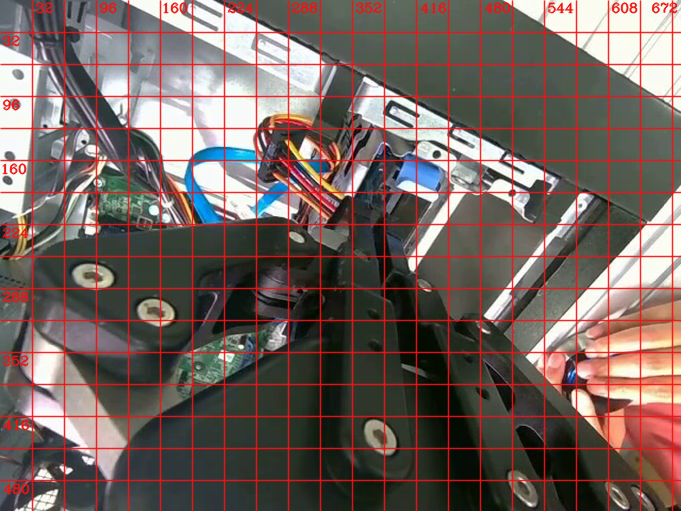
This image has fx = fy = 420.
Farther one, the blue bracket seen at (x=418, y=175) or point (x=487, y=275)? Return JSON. {"answer": "point (x=487, y=275)"}
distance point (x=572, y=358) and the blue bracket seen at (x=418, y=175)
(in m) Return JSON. {"answer_m": 0.344}
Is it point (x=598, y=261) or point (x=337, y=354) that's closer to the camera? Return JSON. {"answer": "point (x=337, y=354)"}
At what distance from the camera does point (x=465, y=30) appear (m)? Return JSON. {"answer_m": 0.126}
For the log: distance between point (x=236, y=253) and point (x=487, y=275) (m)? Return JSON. {"answer_m": 0.164}
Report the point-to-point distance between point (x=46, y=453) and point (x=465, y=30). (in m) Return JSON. {"answer_m": 0.423}
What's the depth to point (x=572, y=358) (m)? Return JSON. {"answer_m": 0.410}
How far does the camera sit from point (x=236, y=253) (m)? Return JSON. {"answer_m": 0.092}
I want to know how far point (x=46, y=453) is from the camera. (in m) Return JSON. {"answer_m": 0.344}
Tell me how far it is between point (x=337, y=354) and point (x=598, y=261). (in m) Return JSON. {"answer_m": 0.136}
